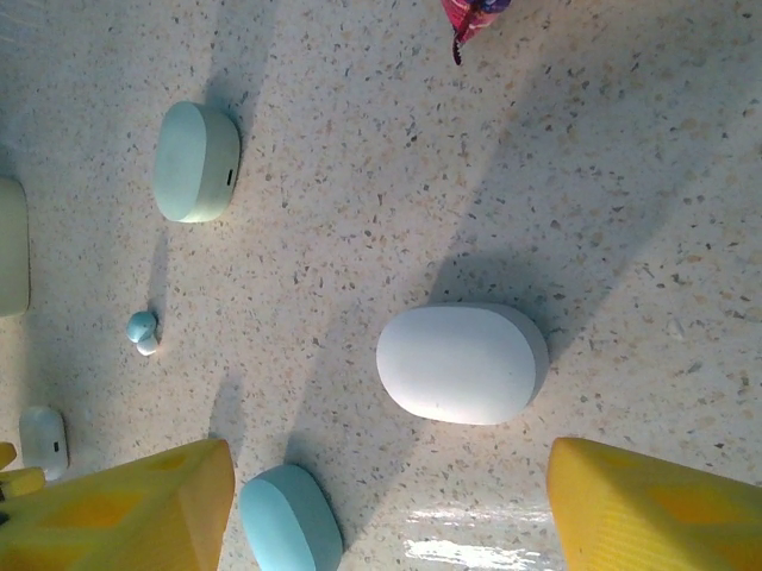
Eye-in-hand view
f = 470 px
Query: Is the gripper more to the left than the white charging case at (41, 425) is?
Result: no
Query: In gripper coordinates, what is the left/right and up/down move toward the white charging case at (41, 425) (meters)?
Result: left 0.280 m, down 0.192 m
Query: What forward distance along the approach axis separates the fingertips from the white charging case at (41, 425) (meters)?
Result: 0.217 m
